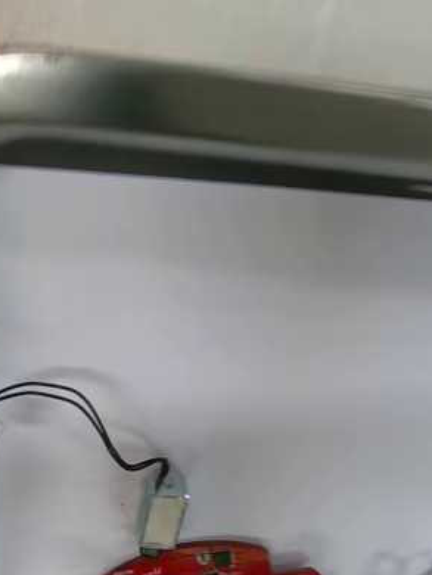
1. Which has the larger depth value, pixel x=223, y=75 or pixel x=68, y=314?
Pixel x=68, y=314.
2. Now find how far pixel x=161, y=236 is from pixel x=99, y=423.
~5.4 cm.
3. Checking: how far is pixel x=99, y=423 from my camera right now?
~15.2 cm.
